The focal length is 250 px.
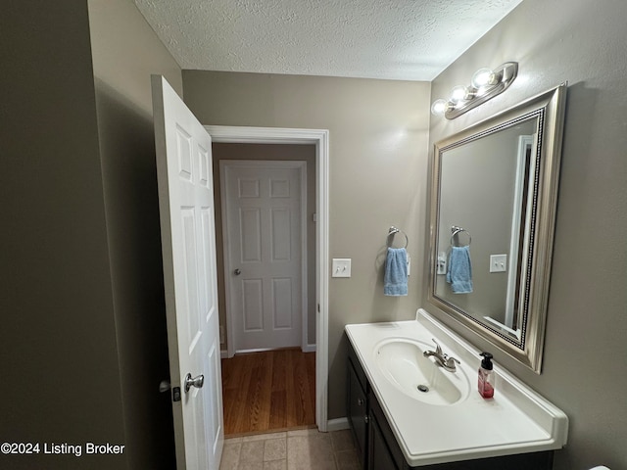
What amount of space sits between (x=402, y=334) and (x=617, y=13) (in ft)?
4.93

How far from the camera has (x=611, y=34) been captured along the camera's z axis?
694 mm

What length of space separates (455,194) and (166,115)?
4.49 ft

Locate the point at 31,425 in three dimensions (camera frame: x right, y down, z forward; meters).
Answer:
(-0.89, 0.60, 0.80)

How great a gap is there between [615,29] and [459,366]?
4.21 ft

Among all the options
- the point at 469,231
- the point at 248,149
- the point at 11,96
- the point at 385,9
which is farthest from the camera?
the point at 248,149

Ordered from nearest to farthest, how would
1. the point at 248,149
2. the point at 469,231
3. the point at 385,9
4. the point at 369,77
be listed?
the point at 385,9, the point at 469,231, the point at 369,77, the point at 248,149

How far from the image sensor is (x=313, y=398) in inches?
81.3

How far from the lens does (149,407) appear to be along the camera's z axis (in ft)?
3.37

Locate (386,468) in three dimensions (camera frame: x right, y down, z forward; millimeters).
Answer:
(288, 921, 998)

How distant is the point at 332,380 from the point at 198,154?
1618 mm

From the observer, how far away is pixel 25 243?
0.75 m

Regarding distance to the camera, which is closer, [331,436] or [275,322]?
[331,436]

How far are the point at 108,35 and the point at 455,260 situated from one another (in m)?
1.70

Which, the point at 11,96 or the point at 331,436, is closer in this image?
the point at 11,96

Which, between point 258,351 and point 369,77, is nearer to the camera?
point 369,77

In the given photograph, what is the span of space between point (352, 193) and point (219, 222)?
1.47 m

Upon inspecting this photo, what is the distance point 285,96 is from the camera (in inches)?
59.1

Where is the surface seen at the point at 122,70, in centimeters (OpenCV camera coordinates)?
(-66, -57, 87)

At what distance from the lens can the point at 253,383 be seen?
2.26 meters

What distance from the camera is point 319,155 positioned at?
154 cm

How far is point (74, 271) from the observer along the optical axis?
76 cm

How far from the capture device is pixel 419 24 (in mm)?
1082
